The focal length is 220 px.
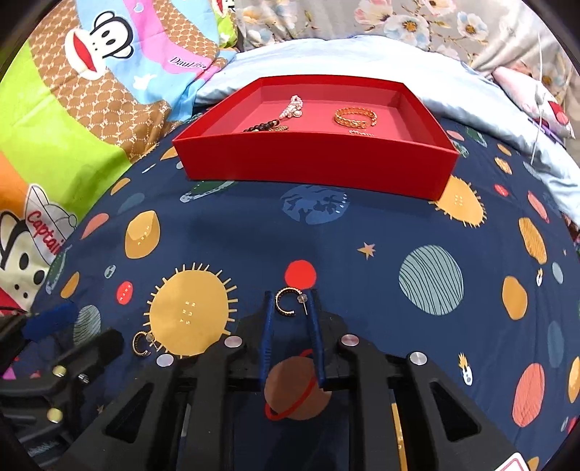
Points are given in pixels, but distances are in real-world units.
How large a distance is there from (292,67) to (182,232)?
1.422ft

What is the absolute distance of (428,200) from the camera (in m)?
0.161

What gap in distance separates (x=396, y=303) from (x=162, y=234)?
18.3 cm

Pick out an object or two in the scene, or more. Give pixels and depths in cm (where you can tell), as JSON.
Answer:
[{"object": "light blue blanket", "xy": [472, 109]}, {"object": "gold bracelet", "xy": [353, 117]}, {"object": "red box", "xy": [311, 163], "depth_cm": 16.3}, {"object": "colourful cartoon quilt", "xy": [73, 119]}, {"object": "dark bead bracelet", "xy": [264, 126]}, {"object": "gold hoop earring", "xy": [142, 344]}]

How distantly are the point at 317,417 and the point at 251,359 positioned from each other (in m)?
0.056

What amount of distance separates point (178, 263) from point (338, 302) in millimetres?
115

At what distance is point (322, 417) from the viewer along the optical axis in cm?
8.7

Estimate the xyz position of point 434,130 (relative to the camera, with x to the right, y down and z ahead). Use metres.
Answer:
(0.133, -0.106, 0.158)

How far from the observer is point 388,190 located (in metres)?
0.165

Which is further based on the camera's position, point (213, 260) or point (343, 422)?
point (213, 260)

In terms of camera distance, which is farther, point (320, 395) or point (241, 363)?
point (320, 395)

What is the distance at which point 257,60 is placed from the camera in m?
0.505

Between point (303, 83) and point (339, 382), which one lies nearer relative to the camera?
point (339, 382)

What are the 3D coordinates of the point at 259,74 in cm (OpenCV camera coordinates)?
(-6.7, -34.9, 36.1)

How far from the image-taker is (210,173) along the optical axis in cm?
19.5

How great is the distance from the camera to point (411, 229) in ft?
0.477

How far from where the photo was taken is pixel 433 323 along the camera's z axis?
0.108m

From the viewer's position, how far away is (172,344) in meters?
0.116
